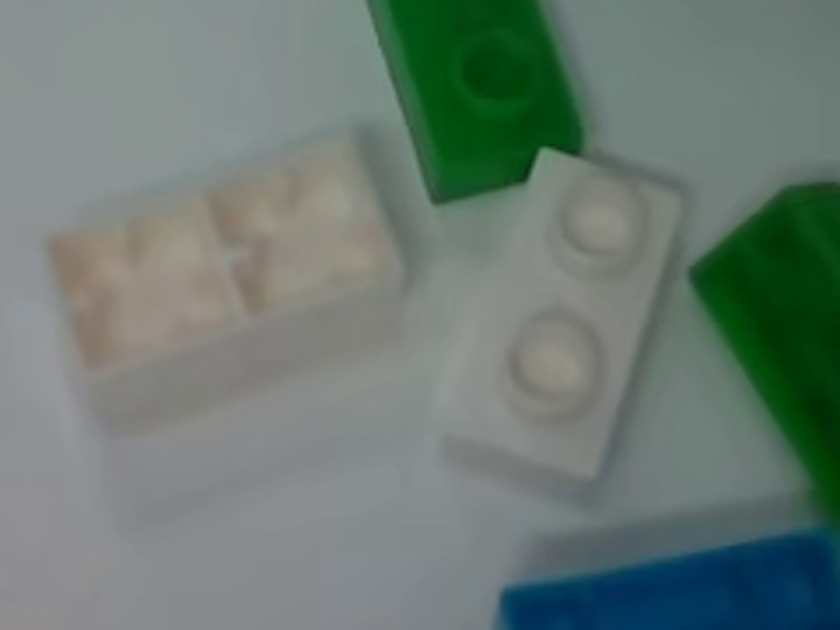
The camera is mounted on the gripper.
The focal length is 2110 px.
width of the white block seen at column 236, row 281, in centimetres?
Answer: 2.1 centimetres
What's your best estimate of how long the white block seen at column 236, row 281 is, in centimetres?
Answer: 3.3 centimetres
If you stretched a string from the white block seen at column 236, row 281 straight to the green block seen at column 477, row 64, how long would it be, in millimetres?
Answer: 33 millimetres
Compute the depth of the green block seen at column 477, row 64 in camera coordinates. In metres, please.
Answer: 0.219 metres
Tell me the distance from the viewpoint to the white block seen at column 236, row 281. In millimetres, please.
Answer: 209 millimetres
